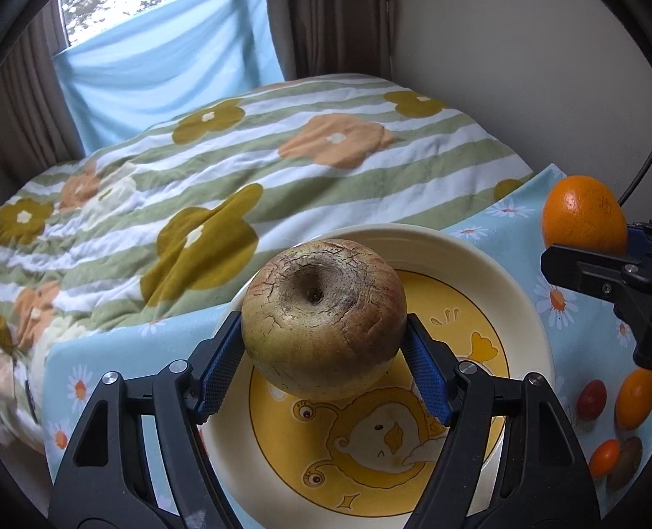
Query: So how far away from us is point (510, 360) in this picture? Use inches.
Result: 5.0
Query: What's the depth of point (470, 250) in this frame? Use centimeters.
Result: 14.6
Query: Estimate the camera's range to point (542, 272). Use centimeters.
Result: 17.1
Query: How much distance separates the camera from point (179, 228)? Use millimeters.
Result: 465
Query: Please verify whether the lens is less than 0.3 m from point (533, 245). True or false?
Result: True.
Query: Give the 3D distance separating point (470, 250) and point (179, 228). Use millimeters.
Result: 510
